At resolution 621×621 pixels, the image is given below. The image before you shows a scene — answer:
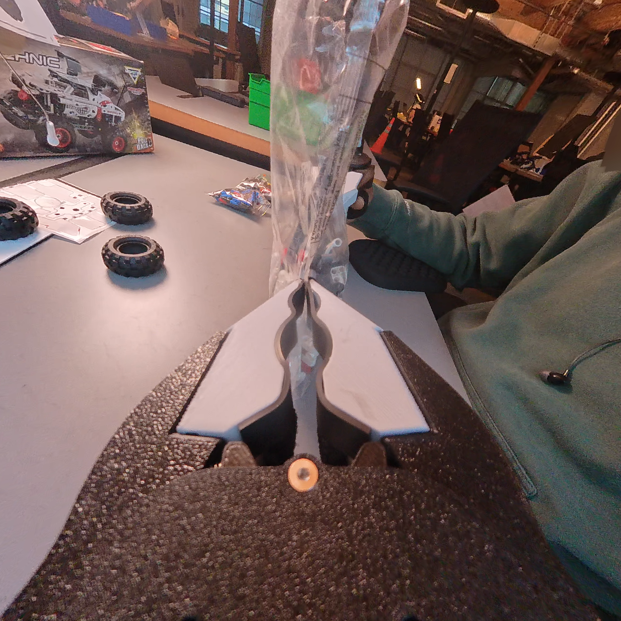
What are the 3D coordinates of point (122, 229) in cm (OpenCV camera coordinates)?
(-24.2, -10.4, 33.5)

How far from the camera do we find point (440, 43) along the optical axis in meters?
4.88

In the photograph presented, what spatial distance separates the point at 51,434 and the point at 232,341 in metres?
0.17

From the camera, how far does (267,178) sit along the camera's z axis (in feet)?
1.73

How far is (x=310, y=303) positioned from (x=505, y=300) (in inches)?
12.12

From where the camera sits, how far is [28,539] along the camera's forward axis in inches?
5.23

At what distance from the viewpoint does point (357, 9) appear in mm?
95

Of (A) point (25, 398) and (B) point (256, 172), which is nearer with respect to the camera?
(A) point (25, 398)

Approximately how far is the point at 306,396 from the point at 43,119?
0.55 m

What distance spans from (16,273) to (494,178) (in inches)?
168.44

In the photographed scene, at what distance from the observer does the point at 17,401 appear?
173mm

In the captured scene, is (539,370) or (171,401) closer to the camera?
(171,401)

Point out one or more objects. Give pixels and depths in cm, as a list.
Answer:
- toy truck box (74,101): 39.9 cm
- grey table (84,336): 21.8 cm
- white sticker sheet (60,208): 32.5 cm
- small packet (242,198): 44.5 cm

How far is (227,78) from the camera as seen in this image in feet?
13.65

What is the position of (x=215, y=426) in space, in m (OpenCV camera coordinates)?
(-0.024, 0.029, 0.065)

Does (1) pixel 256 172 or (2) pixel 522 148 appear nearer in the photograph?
(1) pixel 256 172

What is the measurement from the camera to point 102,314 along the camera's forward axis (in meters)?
0.24

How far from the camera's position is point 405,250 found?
0.47m
